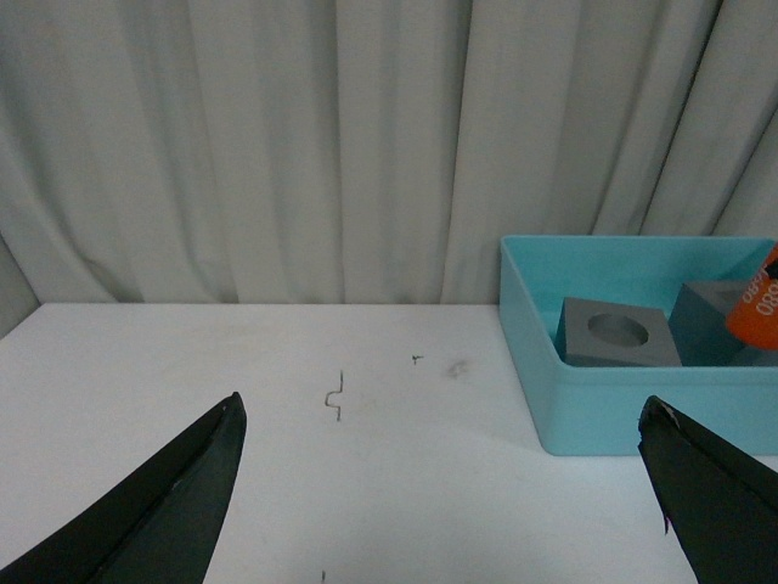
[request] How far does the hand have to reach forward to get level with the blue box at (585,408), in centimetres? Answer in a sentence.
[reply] Projected onto the approach axis, the distance from the fingertips to the blue box at (585,408) comes to 20.5 centimetres.
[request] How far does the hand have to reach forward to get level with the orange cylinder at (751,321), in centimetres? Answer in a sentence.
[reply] Projected onto the approach axis, the distance from the fingertips to the orange cylinder at (751,321) comes to 25.0 centimetres.
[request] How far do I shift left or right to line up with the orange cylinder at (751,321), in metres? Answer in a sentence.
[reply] To line the gripper up with the orange cylinder at (751,321), it needs to move 0.286 metres to the right.
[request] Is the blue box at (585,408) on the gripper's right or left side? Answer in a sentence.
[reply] Horizontally, the blue box at (585,408) is offset from the gripper to the right.
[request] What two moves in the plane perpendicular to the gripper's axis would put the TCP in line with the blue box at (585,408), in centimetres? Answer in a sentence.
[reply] Aligning the claw with the blue box at (585,408) in gripper coordinates takes 14.4 centimetres to the right and 19.1 centimetres down.
